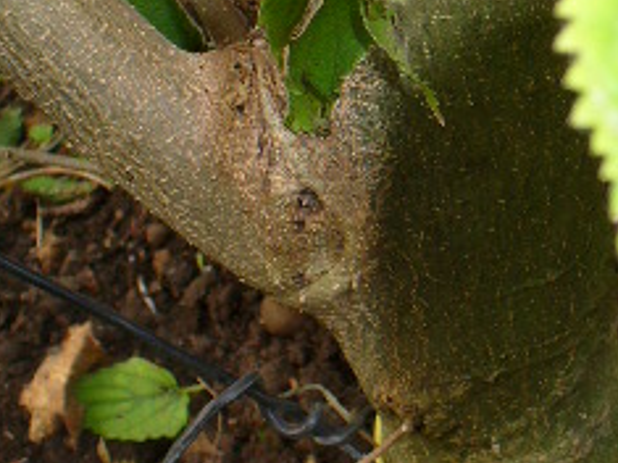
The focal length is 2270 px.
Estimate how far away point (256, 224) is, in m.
0.587
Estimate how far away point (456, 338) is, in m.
0.603
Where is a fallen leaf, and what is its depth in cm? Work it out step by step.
Pixel: (59, 385)
Edges: (35, 440), (88, 322)
Size in pixels = sqrt((88 - 35)^2 + (440 - 322)^2) = 129 px
True size ≈ 4.2 cm
Distance from the camera = focal length * true size / size in pixels = 2270 * 4.2 / 129 = 73.9 cm
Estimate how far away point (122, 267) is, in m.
0.787
